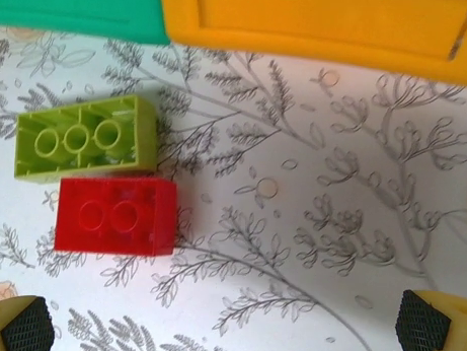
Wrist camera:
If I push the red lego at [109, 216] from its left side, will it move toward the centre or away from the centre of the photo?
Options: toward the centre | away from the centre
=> toward the centre
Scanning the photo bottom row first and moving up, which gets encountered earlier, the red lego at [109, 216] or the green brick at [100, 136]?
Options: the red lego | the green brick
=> the red lego
